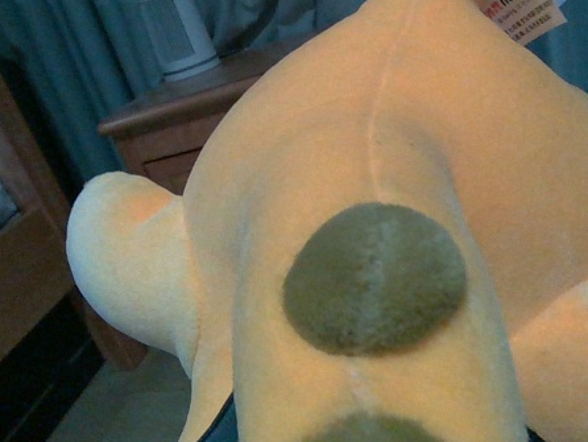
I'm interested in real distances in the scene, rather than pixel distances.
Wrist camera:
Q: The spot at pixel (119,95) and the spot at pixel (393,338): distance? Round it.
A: 121 centimeters
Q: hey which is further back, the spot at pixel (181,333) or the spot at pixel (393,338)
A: the spot at pixel (181,333)
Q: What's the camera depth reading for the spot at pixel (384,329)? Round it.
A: 6 centimeters
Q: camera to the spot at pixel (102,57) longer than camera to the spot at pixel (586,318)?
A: yep
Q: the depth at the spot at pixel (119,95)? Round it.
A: 116 centimeters
